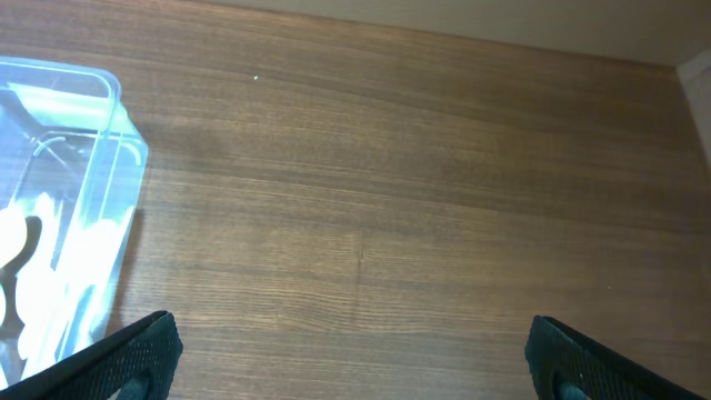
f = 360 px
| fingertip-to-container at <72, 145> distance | 40.1cm. |
